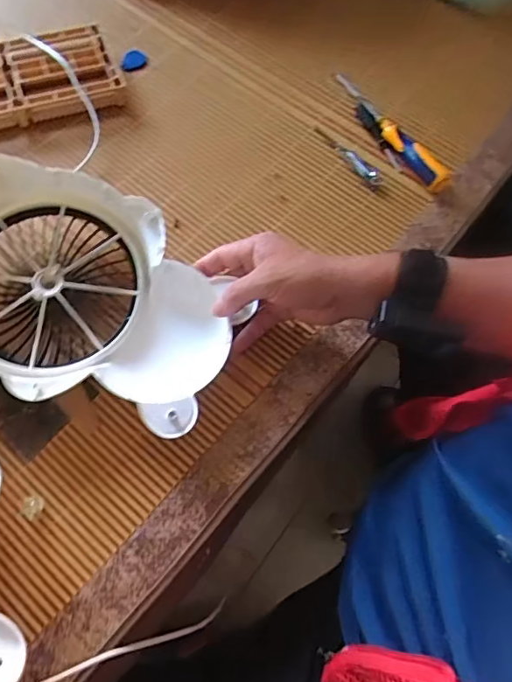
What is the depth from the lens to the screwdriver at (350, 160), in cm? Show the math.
Edges: (315, 127), (380, 186)
Actual span across the line of sight ≈ 10.7 cm
Span in pixels = sqrt((380 - 315)^2 + (186 - 127)^2) = 88 px
Focal length ≈ 520 px
Depth = focal length * actual span / span in pixels = 520 * 10.7 / 88 = 63.2 cm
